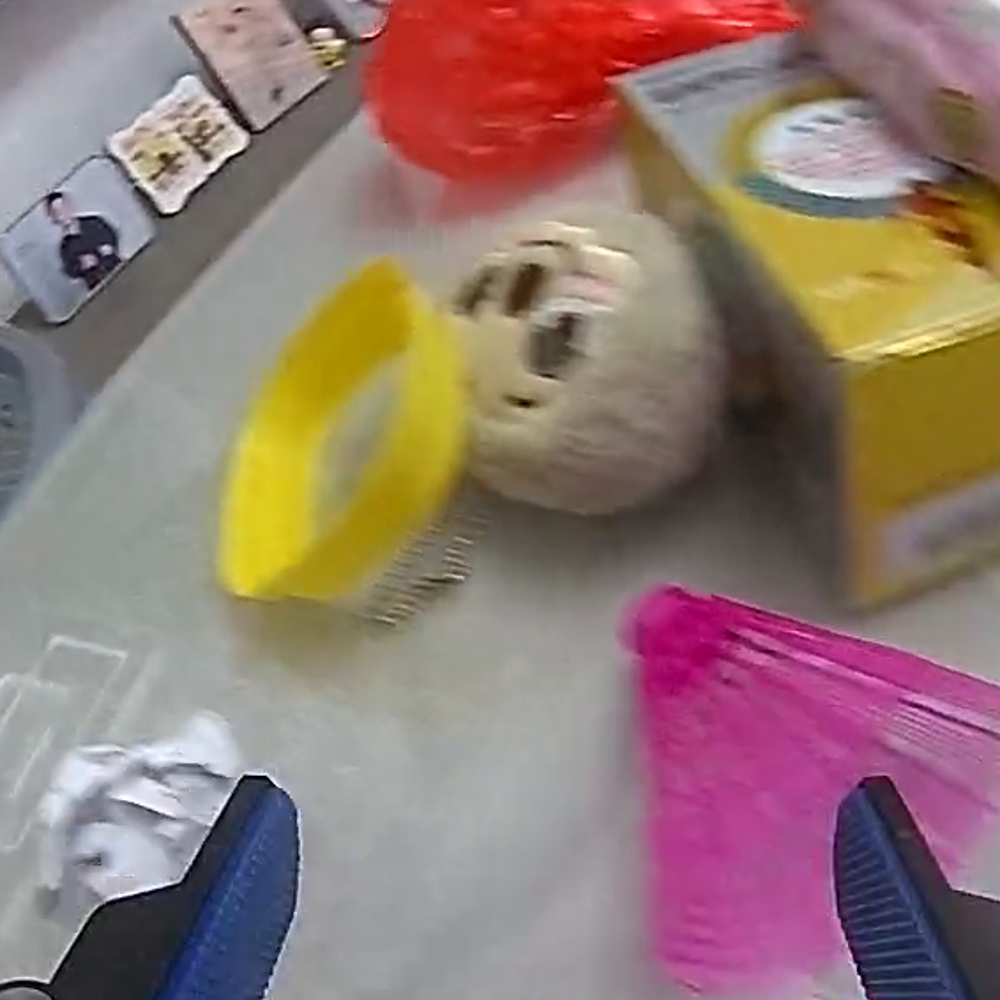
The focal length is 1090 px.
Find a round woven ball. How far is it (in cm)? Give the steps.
Location: (596, 359)
Edges: (577, 222), (609, 516)
Size in the image = sqrt((609 - 577)**2 + (516 - 222)**2) = 296 px
Actual size ~ 5.8 cm
Distance = focal length * actual size / size in the image = 1090 * 5.8 / 296 = 21.4 cm
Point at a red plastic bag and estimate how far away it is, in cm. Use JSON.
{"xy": [516, 23], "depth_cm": 28.2}
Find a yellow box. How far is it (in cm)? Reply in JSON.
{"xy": [984, 341], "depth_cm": 15.2}
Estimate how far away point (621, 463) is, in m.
0.20
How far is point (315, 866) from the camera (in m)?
0.19
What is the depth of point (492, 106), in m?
0.30
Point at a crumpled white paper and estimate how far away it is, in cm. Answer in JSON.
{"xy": [136, 792], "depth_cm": 17.1}
